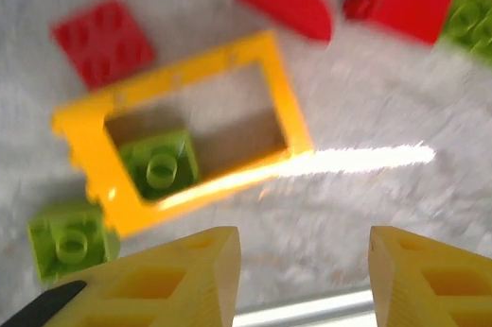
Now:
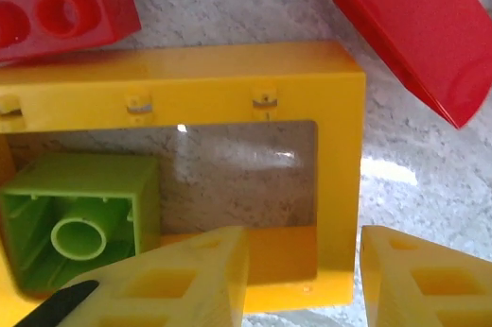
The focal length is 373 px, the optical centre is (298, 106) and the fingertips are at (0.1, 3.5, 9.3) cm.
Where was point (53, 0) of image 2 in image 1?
[120, 47]
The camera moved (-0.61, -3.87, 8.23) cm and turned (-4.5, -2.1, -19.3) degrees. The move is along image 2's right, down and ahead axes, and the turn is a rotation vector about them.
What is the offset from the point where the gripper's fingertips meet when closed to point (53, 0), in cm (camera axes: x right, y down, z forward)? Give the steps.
In image 1: (120, 47)
Lens distortion: small
Without the rotation = (120, 47) rotated by (4.5, 2.1, 19.3) degrees = (167, -36)
Parallax in x = 167 - 53 = 114 px
Pixels from centre = 167 - 298 = -131 px
Depth = (focal length * move right - pixels from centre * move ahead) / parallax = (373 * (-0.61) - (-131) * 8.23) / 114 = (-227.53 - (-1078.13)) / 114 = 850.6 / 114 = 7.5 cm
Right of the camera = (x - centre x) * depth / focal length = (53 - 298) * 7.5 / 373 = -4.9 cm
Down from the camera = (y - centre y) * depth / focal length = (0 - 106) * 7.5 / 373 = -2.1 cm
From the fingertips = (right, down, depth) - fingertips = (-4.9, -2.1, 7.5) - (0.1, 3.5, 9.3) = (-5.0, -5.6, -1.8) cm
Would closing now pinch that exact spot? no
